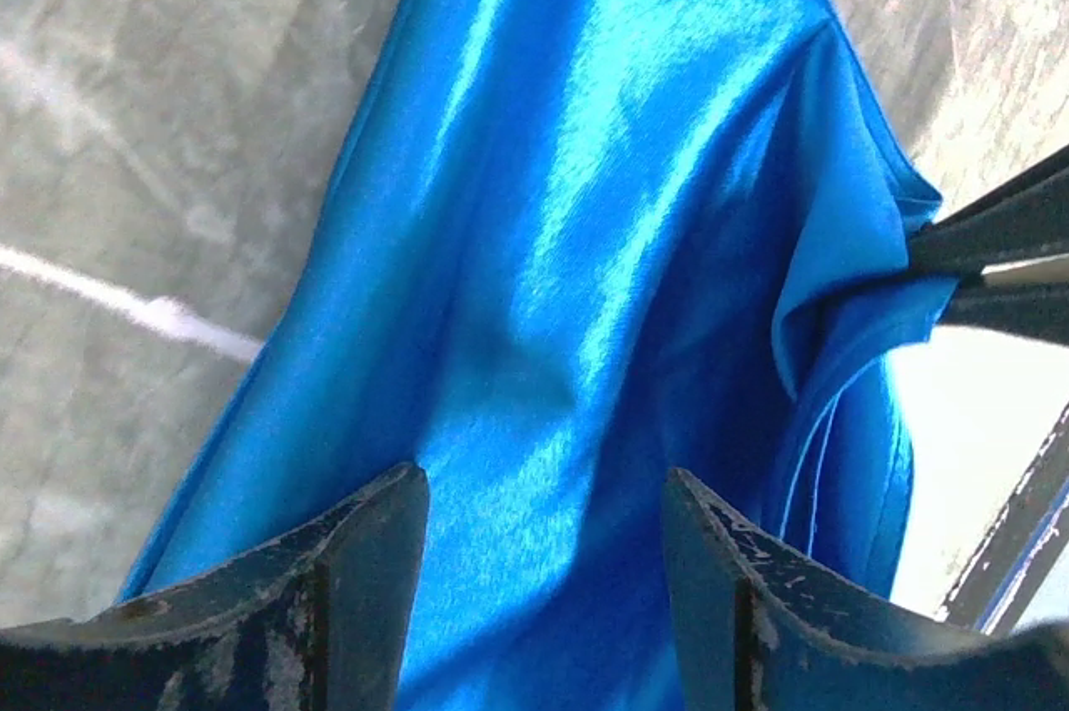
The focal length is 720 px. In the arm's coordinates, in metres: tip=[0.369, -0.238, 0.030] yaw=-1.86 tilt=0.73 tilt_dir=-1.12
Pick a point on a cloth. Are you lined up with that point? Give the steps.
Cloth: pixel (627, 204)
Going straight down, the gripper lands at: (508, 450)
Error right in the picture ≈ 0.030 m
Error up in the picture ≈ 0.051 m
Picture right, in the arm's axes = (cos(yaw), sin(yaw)) = (cos(-1.86), sin(-1.86)) = (-0.285, -0.958)
Picture up, in the arm's axes = (-sin(yaw), cos(yaw)) = (0.958, -0.285)
Move = error right × picture right + error up × picture up = 0.030 × (-0.285, -0.958) + 0.051 × (0.958, -0.285) = (0.040, -0.043) m
New position = tip + move = (0.369, -0.238) + (0.040, -0.043) = (0.409, -0.281) m
Distance to move = √(0.040² + (-0.043)²) = 0.059 m
Lined up (within 0.02 m)? 0.059 ≥ 0.02, so no
